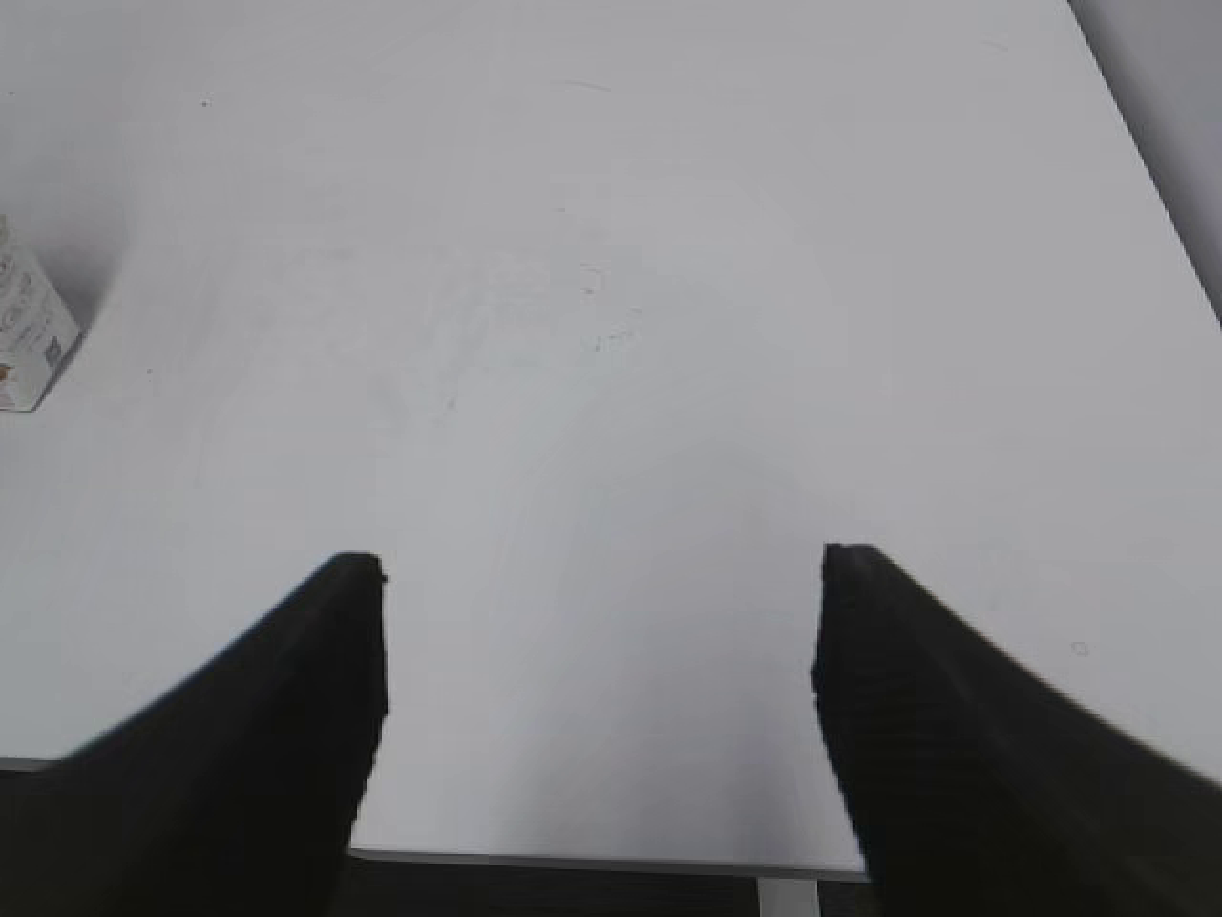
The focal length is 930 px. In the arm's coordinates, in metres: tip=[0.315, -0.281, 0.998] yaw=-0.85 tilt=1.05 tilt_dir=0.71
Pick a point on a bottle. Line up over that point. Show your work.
Bottle: pixel (23, 335)
Where the gripper would land: (578, 913)
Gap right in the image ≈ -0.236 m
Gap up in the image ≈ 0.219 m
Image right, in the arm's axes = (cos(yaw), sin(yaw)) = (cos(-0.85), sin(-0.85)) = (0.660, -0.751)
Image up, in the arm's axes = (-sin(yaw), cos(yaw)) = (0.751, 0.660)
Move = gap right × image right + gap up × image up = -0.236 × (0.660, -0.751) + 0.219 × (0.751, 0.660) = (0.009, 0.322) m
Goal = tip + move = (0.315, -0.281) + (0.009, 0.322) = (0.324, 0.041) m
Distance to move = √(0.009² + 0.322²) = 0.322 m
Already lined up (within 0.02 m)? 0.322 ≥ 0.02, so no
